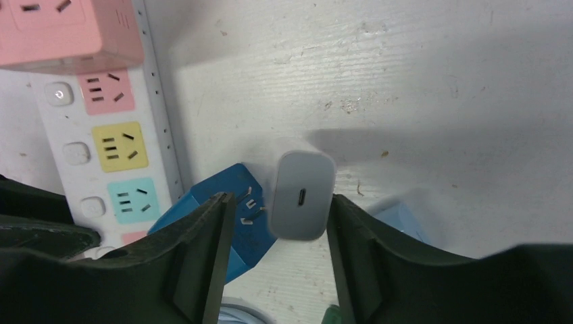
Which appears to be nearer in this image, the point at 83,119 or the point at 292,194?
the point at 292,194

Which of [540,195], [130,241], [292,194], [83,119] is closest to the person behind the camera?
[292,194]

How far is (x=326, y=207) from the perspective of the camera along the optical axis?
13.2cm

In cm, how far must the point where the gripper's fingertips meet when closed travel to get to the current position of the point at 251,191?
5.9

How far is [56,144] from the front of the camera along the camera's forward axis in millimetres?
207

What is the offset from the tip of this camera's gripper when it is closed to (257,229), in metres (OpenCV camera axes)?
(-0.014, 0.025, 0.036)

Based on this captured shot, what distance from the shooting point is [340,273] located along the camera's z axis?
0.385 ft

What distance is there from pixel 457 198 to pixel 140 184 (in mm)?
213

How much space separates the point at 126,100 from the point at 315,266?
0.18m

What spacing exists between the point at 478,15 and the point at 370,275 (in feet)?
0.46

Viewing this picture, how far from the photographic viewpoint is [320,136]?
190mm

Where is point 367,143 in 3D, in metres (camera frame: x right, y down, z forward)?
(0.051, -0.011, 0.180)

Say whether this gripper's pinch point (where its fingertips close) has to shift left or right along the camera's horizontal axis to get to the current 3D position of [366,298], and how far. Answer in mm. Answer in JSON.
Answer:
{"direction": "right", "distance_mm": 26}

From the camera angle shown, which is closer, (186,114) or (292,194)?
(292,194)

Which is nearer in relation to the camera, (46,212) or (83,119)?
(83,119)

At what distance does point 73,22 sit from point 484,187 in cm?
22.7

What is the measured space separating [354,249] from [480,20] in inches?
5.16

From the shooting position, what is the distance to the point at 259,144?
0.21 metres

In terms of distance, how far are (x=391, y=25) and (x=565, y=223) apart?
13.8 cm

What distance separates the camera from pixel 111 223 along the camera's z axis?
0.22 metres

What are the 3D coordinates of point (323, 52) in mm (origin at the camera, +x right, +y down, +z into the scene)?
(23, -65, 175)

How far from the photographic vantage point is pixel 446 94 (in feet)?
0.51

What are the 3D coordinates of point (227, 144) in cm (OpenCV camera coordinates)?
(-4.3, -1.3, 22.0)

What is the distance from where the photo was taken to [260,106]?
0.20m

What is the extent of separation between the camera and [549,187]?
0.15 metres

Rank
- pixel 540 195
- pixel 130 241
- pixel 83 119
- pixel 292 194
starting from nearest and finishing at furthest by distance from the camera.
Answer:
pixel 292 194, pixel 540 195, pixel 83 119, pixel 130 241

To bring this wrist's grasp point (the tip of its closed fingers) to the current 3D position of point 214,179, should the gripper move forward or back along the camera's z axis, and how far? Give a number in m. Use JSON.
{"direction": "forward", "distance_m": 0.041}
